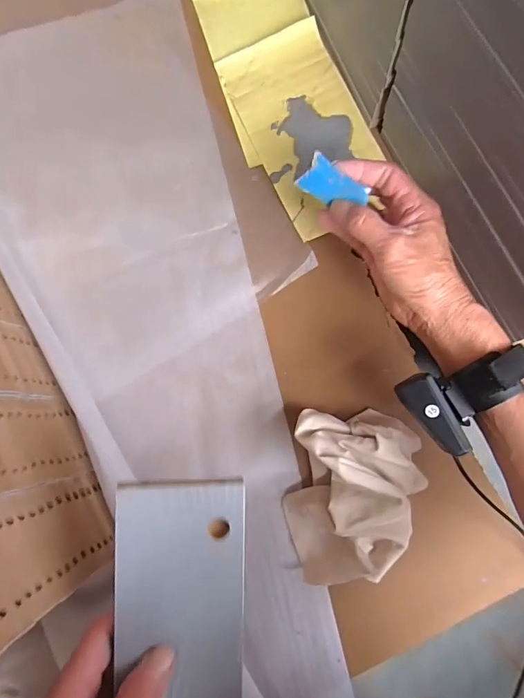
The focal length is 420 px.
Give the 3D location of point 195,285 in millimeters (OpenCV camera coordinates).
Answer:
(-72, -69, 455)

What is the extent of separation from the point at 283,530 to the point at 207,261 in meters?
0.289

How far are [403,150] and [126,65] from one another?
342 millimetres

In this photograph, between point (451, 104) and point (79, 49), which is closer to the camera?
point (451, 104)

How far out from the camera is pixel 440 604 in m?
0.409

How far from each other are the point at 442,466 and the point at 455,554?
8.4cm

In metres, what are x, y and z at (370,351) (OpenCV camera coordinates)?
(0.112, 0.002, 0.432)

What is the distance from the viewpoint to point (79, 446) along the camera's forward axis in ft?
1.357

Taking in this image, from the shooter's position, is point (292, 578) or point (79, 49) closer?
point (292, 578)

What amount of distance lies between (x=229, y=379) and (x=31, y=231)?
0.907 ft

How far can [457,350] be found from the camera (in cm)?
32.6

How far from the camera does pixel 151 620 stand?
0.264m

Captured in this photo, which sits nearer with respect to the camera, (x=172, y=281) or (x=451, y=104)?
(x=451, y=104)

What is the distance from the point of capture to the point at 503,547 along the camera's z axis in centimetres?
38.3

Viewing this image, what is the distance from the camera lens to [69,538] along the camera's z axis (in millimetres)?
333

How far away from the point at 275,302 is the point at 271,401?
10.6 cm

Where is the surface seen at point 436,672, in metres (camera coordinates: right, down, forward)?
(0.216, 0.401, 0.518)

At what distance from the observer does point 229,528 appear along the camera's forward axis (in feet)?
0.902

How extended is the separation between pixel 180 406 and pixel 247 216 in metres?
0.218

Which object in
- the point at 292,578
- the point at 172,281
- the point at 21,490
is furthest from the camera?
the point at 172,281

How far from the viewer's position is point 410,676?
0.522 meters

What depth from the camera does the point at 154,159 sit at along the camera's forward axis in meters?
0.483

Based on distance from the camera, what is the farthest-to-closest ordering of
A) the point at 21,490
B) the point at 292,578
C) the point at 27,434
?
the point at 292,578 → the point at 27,434 → the point at 21,490
